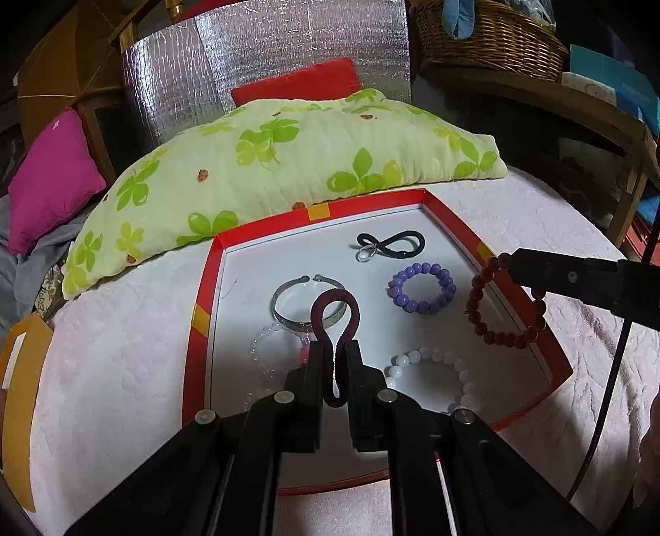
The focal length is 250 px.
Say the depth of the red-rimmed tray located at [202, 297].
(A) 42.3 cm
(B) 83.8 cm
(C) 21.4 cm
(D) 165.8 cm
C
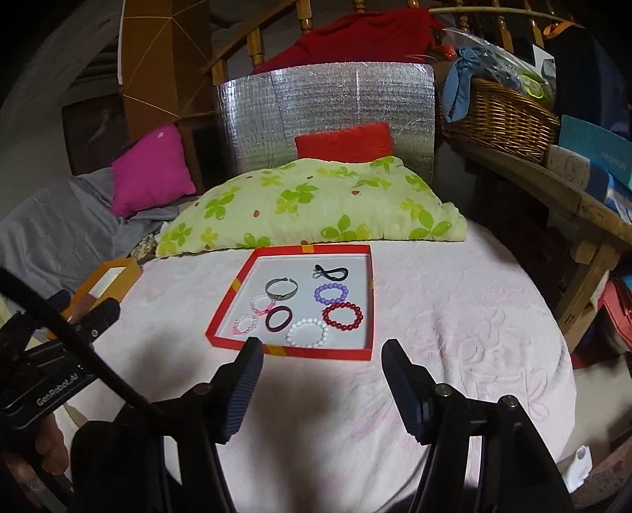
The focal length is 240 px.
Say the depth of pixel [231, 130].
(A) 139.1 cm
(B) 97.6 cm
B
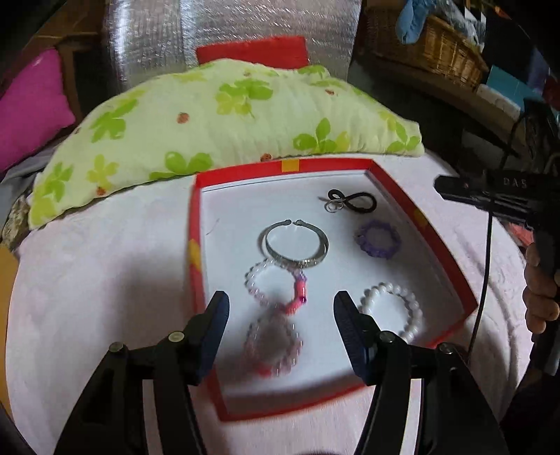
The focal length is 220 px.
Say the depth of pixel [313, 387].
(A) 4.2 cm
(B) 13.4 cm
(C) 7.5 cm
B
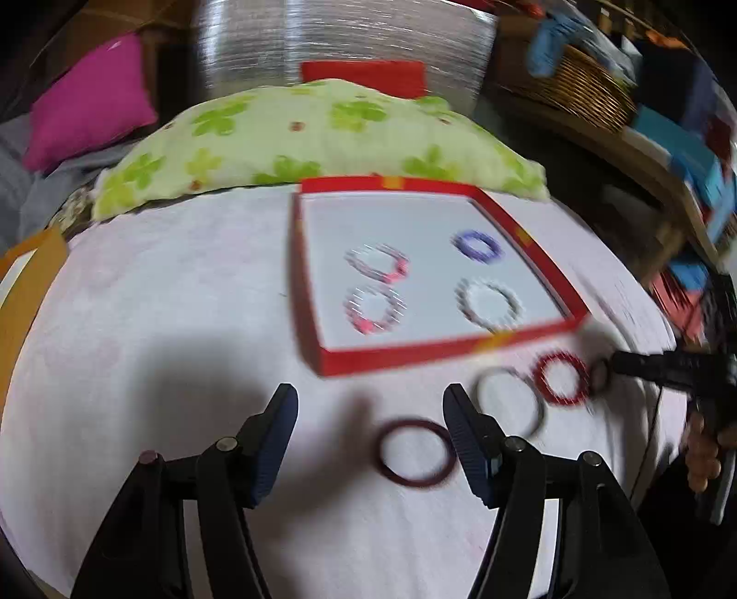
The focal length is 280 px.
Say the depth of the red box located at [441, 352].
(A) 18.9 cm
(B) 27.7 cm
A
